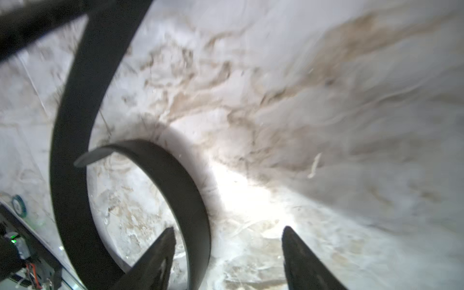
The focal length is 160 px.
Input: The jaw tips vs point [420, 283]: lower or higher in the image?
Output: The jaw tips are higher in the image.
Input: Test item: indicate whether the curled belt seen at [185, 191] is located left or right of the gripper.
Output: Left, no doubt.
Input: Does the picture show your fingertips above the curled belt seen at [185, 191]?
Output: No.
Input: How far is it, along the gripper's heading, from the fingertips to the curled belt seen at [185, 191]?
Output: That'd be 44 millimeters.
